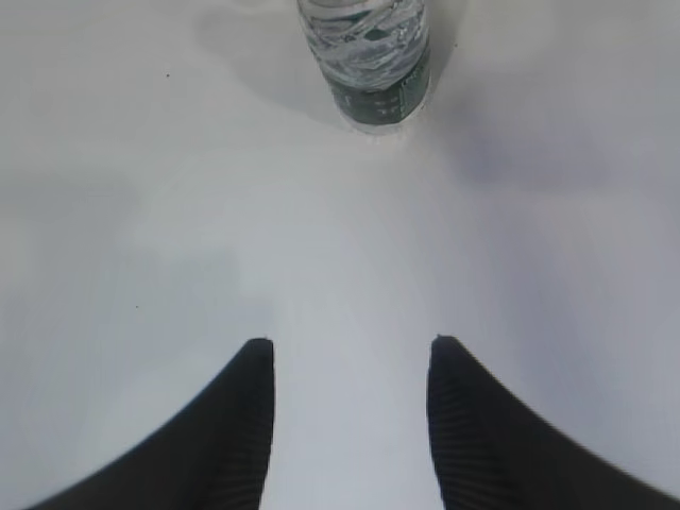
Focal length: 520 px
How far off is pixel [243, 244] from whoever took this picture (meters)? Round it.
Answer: approximately 0.35 meters
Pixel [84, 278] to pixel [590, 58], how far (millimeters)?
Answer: approximately 359 millimeters
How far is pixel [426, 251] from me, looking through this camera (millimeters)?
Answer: approximately 324 millimeters
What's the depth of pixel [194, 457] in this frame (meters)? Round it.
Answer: approximately 0.07 meters
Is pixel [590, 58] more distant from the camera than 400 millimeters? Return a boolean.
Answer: false
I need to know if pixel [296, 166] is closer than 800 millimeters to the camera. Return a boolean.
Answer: true
